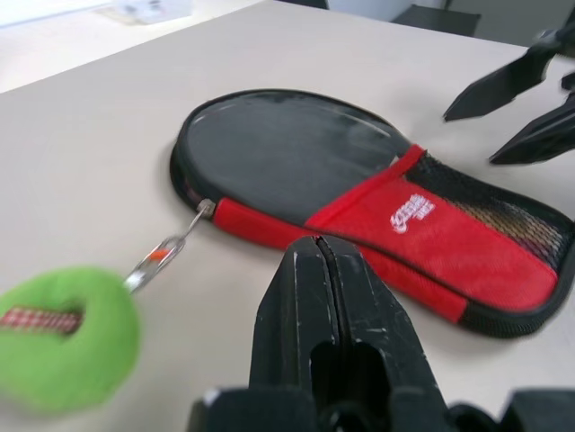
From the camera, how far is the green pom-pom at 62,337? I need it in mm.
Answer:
152
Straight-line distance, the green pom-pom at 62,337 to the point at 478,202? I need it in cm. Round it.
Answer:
24
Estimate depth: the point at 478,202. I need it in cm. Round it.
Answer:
23
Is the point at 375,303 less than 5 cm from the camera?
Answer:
No.
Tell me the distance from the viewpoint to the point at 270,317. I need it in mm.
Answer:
68
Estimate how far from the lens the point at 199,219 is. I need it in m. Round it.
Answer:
0.22
